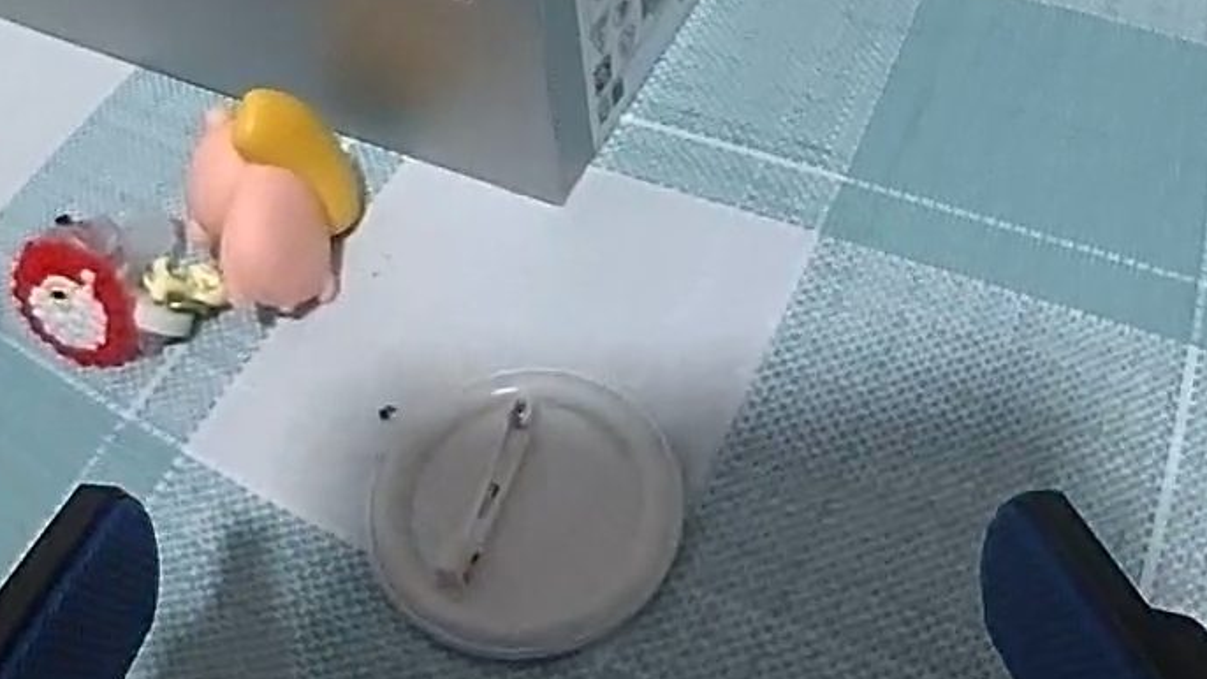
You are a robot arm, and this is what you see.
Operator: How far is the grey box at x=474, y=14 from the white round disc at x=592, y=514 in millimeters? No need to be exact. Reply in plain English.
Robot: About 70mm, straight-line.
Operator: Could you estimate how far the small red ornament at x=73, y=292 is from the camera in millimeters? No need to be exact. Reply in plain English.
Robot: I'd estimate 154mm.
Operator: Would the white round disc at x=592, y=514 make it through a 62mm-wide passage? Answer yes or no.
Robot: Yes.
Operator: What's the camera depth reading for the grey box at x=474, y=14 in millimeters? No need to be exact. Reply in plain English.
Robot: 150mm.
